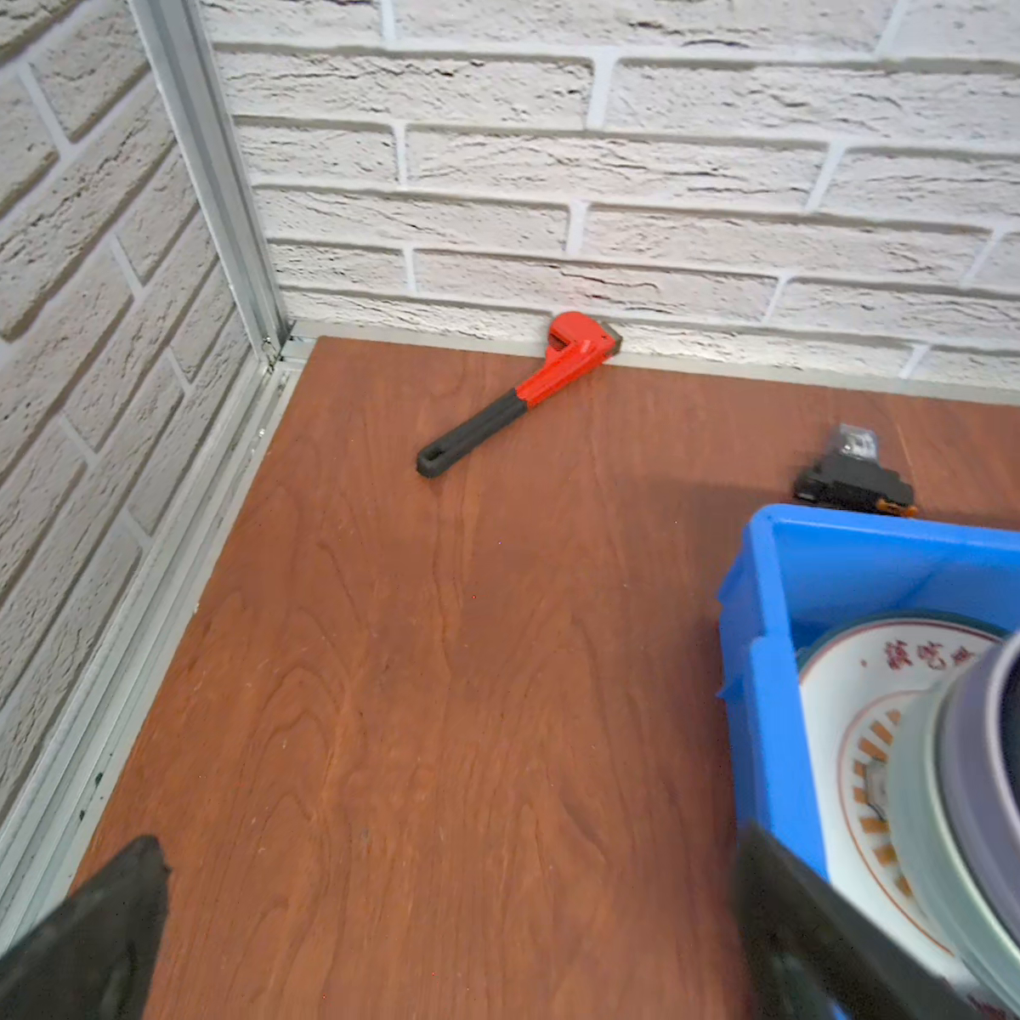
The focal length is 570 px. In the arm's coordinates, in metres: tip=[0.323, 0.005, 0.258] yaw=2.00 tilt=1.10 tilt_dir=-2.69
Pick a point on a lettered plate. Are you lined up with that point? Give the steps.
Lettered plate: pixel (887, 661)
Going straight down, the gripper lands at: (463, 945)
Gap right in the picture ≈ 0.244 m
Gap up in the picture ≈ 0.120 m
Picture right, in the arm's axes = (cos(yaw), sin(yaw)) = (cos(2.00), sin(2.00)) = (-0.416, 0.909)
Picture up, in the arm's axes = (-sin(yaw), cos(yaw)) = (-0.909, -0.416)
Move = gap right × picture right + gap up × picture up = 0.244 × (-0.416, 0.909) + 0.120 × (-0.909, -0.416) = (-0.211, 0.172) m
Target = tip + move = (0.323, 0.005) + (-0.211, 0.172) = (0.112, 0.177) m
Distance to move = √((-0.211)² + 0.172²) = 0.272 m
Lined up (within 0.02 m)? 0.272 ≥ 0.02, so no
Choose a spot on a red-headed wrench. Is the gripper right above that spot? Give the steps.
Red-headed wrench: pixel (515, 393)
Going straight down, the gripper lands at: (463, 945)
Gap right in the picture ≈ 0.052 m
Gap up in the picture ≈ 0.362 m
Picture right, in the arm's axes = (cos(yaw), sin(yaw)) = (cos(2.00), sin(2.00)) = (-0.416, 0.909)
Picture up, in the arm's axes = (-sin(yaw), cos(yaw)) = (-0.909, -0.416)
Move = gap right × picture right + gap up × picture up = 0.052 × (-0.416, 0.909) + 0.362 × (-0.909, -0.416) = (-0.351, -0.103) m
Target = tip + move = (0.323, 0.005) + (-0.351, -0.103) = (-0.028, -0.098) m
Distance to move = √((-0.351)² + (-0.103)²) = 0.366 m
Lined up (within 0.02 m)? 0.366 ≥ 0.02, so no
